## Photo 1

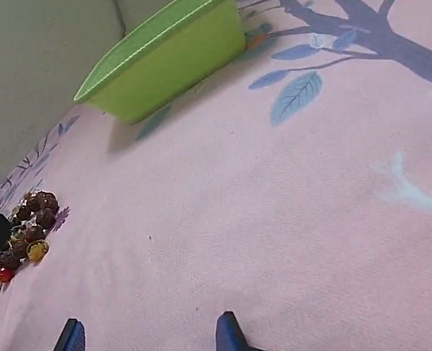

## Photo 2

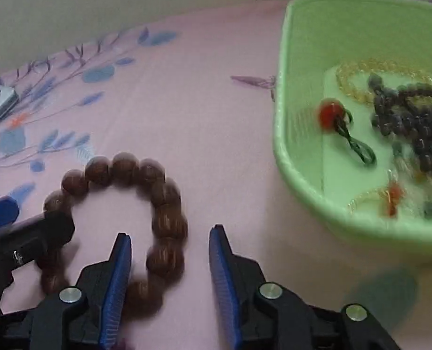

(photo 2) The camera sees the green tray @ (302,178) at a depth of 7.7 centimeters.
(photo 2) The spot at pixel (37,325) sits 5.7 centimeters from the camera.
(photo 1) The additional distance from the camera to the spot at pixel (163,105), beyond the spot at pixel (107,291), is 12.6 centimeters.
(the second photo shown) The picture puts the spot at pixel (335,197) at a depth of 12.8 centimeters.
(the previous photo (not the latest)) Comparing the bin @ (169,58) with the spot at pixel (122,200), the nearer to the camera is the spot at pixel (122,200).
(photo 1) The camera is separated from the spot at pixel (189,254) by 15.4 centimeters.
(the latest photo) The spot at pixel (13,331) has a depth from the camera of 5.8 centimeters.
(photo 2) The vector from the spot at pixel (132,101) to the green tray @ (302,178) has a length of 17.6 centimeters.
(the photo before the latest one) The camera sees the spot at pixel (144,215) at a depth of 19.5 centimeters.
